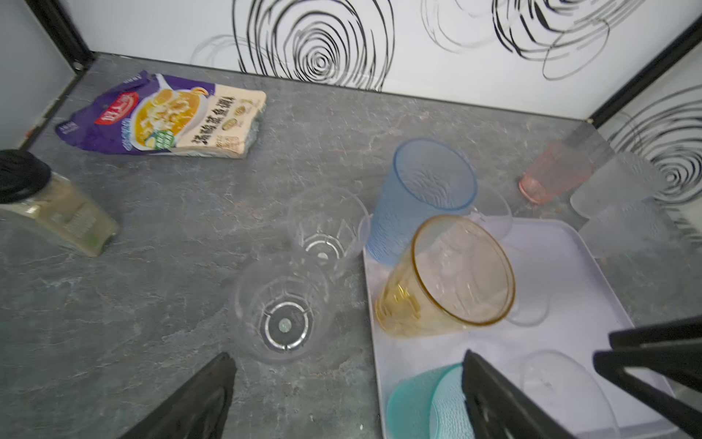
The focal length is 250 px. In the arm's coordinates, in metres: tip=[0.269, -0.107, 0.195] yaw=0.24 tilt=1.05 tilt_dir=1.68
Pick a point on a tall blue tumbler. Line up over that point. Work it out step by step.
Tall blue tumbler: at (432, 167)
Spot straight below the gripper: (309, 378)
Gap right in the picture ≈ 0.105 m
Gap up in the picture ≈ 0.178 m
Picture right, in the arm's axes = (cos(yaw), sin(yaw)) = (cos(0.24), sin(0.24)) = (0.971, 0.238)
Picture up, in the arm's axes = (-sin(yaw), cos(yaw)) = (-0.238, 0.971)
Move = gap right × picture right + gap up × picture up = 0.105 × (0.971, 0.238) + 0.178 × (-0.238, 0.971) = (0.060, 0.198) m
Goal = tip + move = (0.269, -0.107) + (0.060, 0.198) = (0.329, 0.091) m
Distance to move = √(0.060² + 0.198²) = 0.207 m
Already lined up (within 0.02 m)? 0.207 ≥ 0.02, so no
